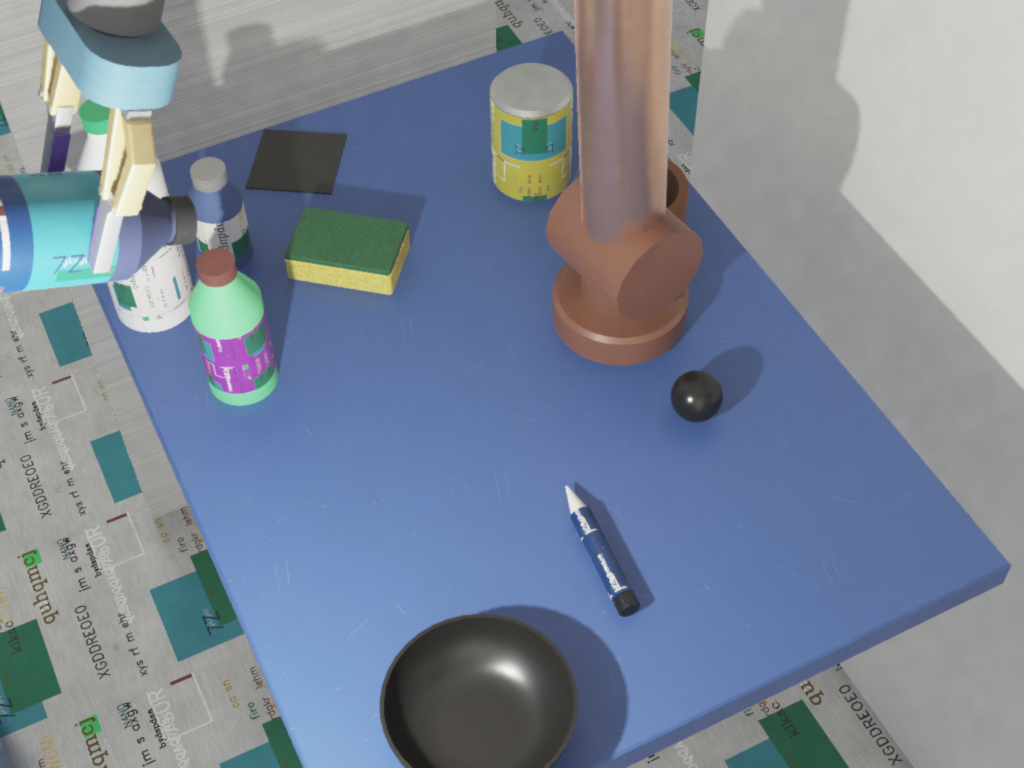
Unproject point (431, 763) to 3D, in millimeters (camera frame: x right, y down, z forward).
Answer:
(-56, 262, 1019)

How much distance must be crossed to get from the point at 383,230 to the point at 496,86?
0.535 ft

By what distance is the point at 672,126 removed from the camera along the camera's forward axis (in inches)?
103.08

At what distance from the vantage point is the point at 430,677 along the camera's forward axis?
1.057 meters

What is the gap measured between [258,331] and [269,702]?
88.2 cm

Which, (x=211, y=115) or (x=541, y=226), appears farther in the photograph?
(x=211, y=115)

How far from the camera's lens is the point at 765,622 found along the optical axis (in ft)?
3.595

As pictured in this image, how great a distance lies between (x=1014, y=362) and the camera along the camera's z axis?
1350 millimetres

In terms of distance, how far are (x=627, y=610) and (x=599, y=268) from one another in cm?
27.5

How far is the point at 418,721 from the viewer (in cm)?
104.0

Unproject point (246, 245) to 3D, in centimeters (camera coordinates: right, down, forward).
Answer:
(-23.7, -12.4, 131.8)

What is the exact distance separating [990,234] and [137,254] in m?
0.791

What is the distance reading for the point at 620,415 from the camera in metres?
1.219

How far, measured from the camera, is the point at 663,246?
1.163 metres

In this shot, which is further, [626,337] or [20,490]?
[20,490]

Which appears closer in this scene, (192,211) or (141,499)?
(192,211)

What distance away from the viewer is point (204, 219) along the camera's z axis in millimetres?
1275
